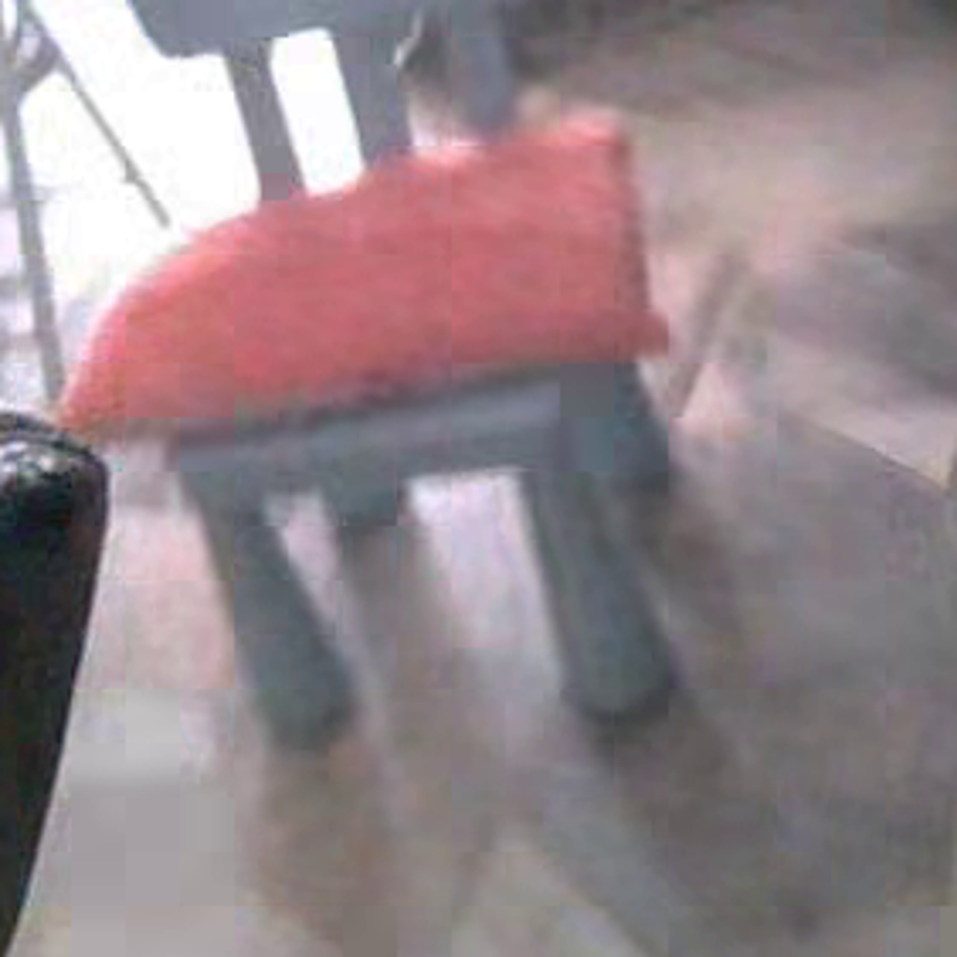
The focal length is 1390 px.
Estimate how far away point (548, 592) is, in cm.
98.1
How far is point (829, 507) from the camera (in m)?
1.125
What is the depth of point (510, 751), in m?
1.023
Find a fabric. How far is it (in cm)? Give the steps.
Pixel: (470, 263)
Edges: (101, 323), (640, 233)
Apparent size = √((640 − 101)² + (323 − 233)²) = 546 px
Physical size ≈ 39.1 cm
Depth = focal length × physical size ÷ apparent size = 1390 × 39.1 ÷ 546 = 99.5 cm
